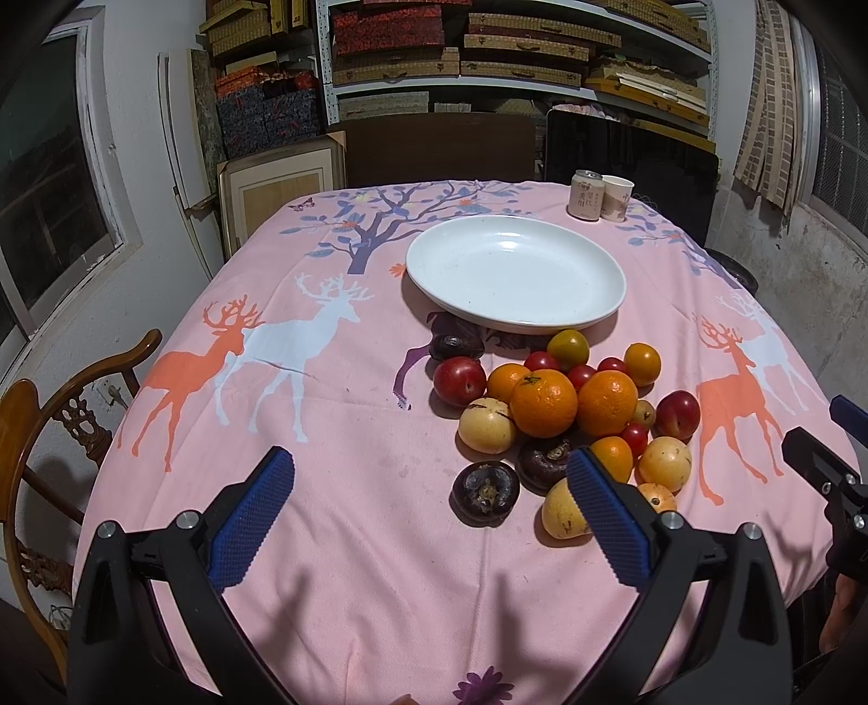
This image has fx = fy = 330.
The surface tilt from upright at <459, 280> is 88°.
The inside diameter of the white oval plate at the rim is 24.8 cm.
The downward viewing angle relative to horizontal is 43°.
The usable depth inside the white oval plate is 2.9 cm.
